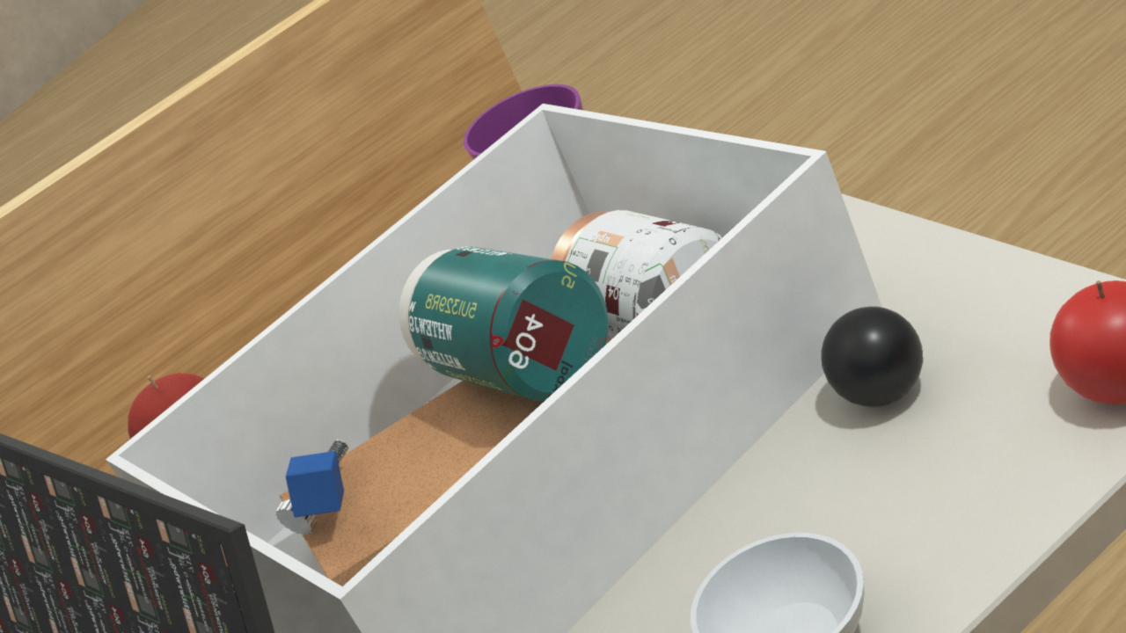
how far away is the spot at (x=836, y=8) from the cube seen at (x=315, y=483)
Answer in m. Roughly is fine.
approximately 2.20 m

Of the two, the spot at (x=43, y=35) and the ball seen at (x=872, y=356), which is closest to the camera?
the ball seen at (x=872, y=356)

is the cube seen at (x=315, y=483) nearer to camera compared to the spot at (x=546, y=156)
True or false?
true

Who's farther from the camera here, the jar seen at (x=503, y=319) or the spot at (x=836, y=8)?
the spot at (x=836, y=8)

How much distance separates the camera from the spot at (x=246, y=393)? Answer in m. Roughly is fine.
approximately 1.07 m

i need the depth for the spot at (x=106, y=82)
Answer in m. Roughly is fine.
approximately 4.18 m

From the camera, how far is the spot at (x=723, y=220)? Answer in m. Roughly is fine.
approximately 1.10 m

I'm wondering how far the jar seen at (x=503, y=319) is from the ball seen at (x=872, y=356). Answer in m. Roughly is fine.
approximately 0.20 m

